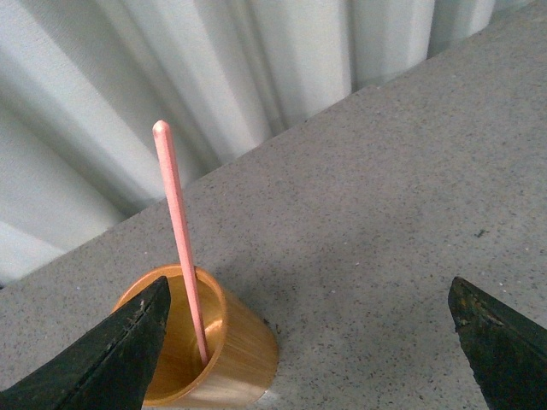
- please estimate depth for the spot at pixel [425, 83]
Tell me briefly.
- Looks like 0.428 m.
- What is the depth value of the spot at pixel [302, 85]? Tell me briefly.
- Maybe 0.441 m.
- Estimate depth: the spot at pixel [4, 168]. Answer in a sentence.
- The camera is 0.319 m from the spot at pixel [4, 168].
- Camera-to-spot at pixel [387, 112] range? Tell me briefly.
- Close to 0.418 m.
